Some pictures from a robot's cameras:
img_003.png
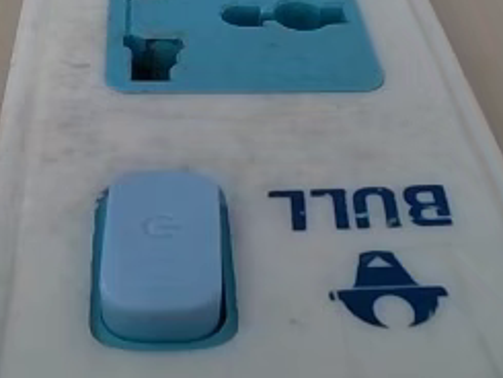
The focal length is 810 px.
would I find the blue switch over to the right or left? Left.
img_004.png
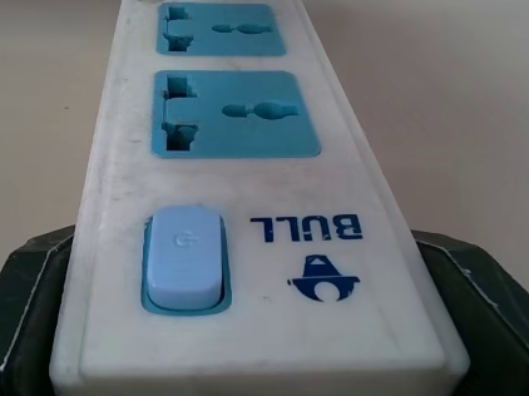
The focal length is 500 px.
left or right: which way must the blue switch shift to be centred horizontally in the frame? Right.
